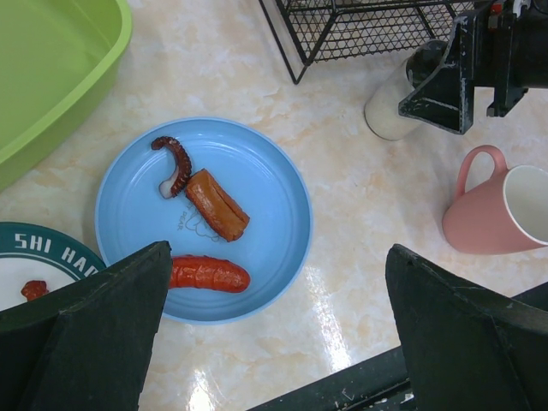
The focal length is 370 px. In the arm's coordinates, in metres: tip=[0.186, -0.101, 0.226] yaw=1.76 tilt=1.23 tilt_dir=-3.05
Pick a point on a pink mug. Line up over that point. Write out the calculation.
Pink mug: pixel (509, 217)
Where the gripper would land: (218, 301)
Error right in the image ≈ 0.253 m
Error up in the image ≈ 0.073 m
Image right, in the arm's axes = (cos(yaw), sin(yaw)) = (cos(1.76), sin(1.76)) = (-0.188, 0.982)
Image up, in the arm's axes = (-sin(yaw), cos(yaw)) = (-0.982, -0.188)
Move = error right * image right + error up * image up = 0.253 * (-0.188, 0.982) + 0.073 * (-0.982, -0.188) = (-0.119, 0.235) m
Target = tip + move = (0.186, -0.101) + (-0.119, 0.235) = (0.067, 0.134) m
Length of the move = sqrt((-0.119)^2 + 0.235^2) = 0.263 m
Already lined up (within 0.02 m)? 0.263 >= 0.02, so no
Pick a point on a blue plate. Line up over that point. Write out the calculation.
Blue plate: pixel (141, 218)
Where the gripper would land: (218, 301)
Error right in the image ≈ -0.076 m
Error up in the image ≈ 0.074 m
Image right, in the arm's axes = (cos(yaw), sin(yaw)) = (cos(1.76), sin(1.76)) = (-0.188, 0.982)
Image up, in the arm's axes = (-sin(yaw), cos(yaw)) = (-0.982, -0.188)
Move = error right * image right + error up * image up = -0.076 * (-0.188, 0.982) + 0.074 * (-0.982, -0.188) = (-0.058, -0.089) m
Target = tip + move = (0.186, -0.101) + (-0.058, -0.089) = (0.128, -0.190) m
Length of the move = sqrt((-0.058)^2 + (-0.089)^2) = 0.106 m
Already lined up (within 0.02 m)? 0.106 >= 0.02, so no
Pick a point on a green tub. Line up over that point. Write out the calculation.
Green tub: pixel (13, 59)
Where the gripper would land: (218, 301)
Error right in the image ≈ -0.215 m
Error up in the image ≈ 0.227 m
Image right, in the arm's axes = (cos(yaw), sin(yaw)) = (cos(1.76), sin(1.76)) = (-0.188, 0.982)
Image up, in the arm's axes = (-sin(yaw), cos(yaw)) = (-0.982, -0.188)
Move = error right * image right + error up * image up = -0.215 * (-0.188, 0.982) + 0.227 * (-0.982, -0.188) = (-0.182, -0.254) m
Target = tip + move = (0.186, -0.101) + (-0.182, -0.254) = (0.004, -0.355) m
Length of the move = sqrt((-0.182)^2 + (-0.254)^2) = 0.312 m
Already lined up (within 0.02 m)? 0.312 >= 0.02, so no
